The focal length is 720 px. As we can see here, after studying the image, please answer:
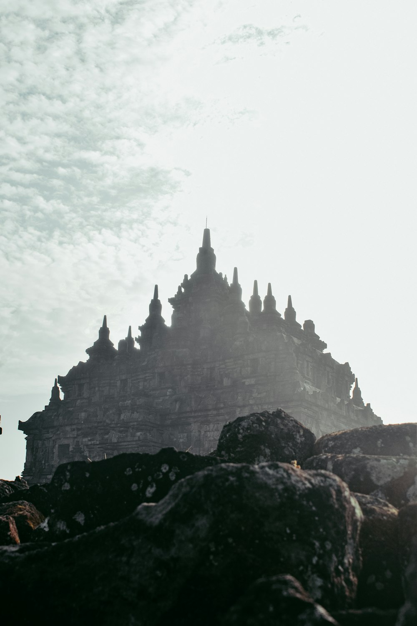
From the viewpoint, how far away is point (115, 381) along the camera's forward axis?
1690 inches

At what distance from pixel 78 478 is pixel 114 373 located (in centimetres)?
3843

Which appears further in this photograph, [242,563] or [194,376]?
[194,376]

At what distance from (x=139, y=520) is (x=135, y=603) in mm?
492

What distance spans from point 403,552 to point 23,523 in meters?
3.42

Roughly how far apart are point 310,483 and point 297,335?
118ft

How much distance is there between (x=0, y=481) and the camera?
8.47 meters

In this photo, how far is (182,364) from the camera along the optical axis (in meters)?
39.2

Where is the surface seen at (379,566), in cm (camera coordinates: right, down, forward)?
(97, 144, 407)

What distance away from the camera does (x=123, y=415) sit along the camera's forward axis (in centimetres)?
3759

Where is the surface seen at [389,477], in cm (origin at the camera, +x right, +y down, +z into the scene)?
(132, 120, 526)

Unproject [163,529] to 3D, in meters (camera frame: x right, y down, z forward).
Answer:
(-0.24, 1.17, 3.90)

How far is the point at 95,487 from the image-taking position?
5.11m

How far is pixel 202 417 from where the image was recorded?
36.6 m

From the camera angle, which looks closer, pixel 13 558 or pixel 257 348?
pixel 13 558

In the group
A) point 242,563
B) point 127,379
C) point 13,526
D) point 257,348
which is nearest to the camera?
point 242,563

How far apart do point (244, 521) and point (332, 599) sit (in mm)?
587

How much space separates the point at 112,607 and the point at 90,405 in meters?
39.5

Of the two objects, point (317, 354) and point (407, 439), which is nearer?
point (407, 439)

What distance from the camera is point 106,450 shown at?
37250 mm

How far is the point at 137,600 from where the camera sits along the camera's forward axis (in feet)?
12.1

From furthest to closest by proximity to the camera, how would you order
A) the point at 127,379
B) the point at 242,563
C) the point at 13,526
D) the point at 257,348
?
the point at 127,379, the point at 257,348, the point at 13,526, the point at 242,563

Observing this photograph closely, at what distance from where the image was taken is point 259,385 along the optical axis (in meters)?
34.9
